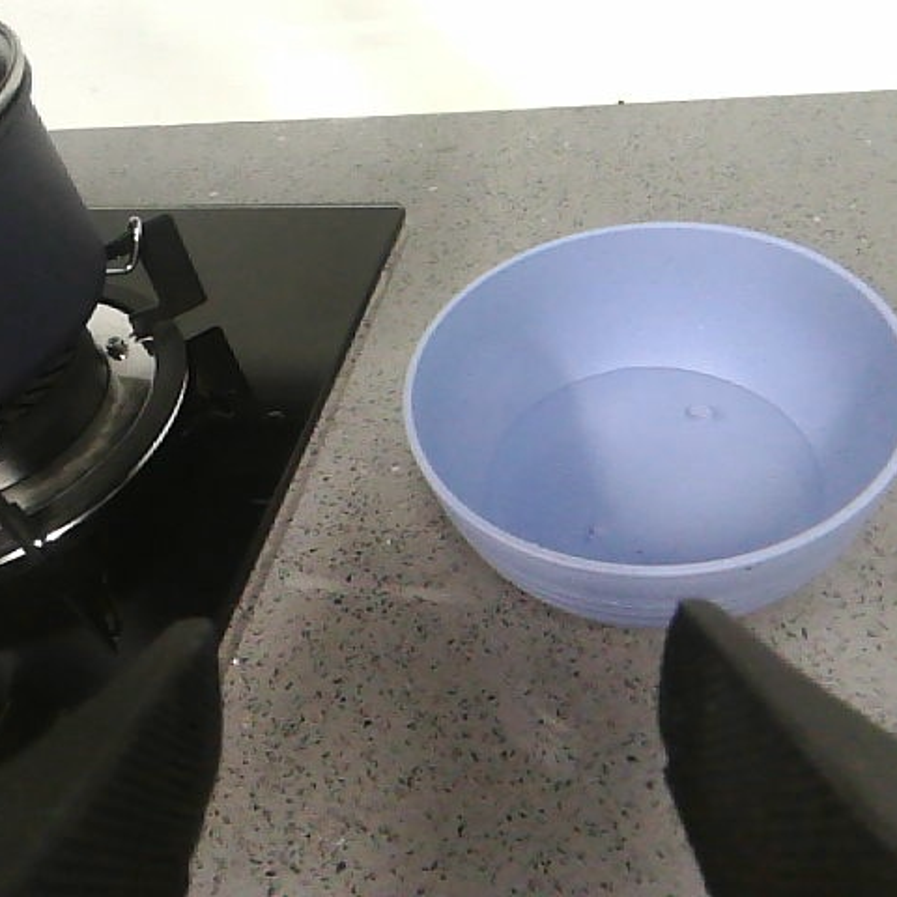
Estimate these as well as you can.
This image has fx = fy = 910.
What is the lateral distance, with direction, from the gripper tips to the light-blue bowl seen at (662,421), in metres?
0.083 m to the right
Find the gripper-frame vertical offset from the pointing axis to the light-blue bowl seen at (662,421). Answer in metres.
0.045 m down
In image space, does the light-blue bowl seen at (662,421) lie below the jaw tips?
no
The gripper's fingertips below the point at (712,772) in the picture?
no
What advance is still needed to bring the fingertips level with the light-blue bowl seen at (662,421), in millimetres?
217 mm
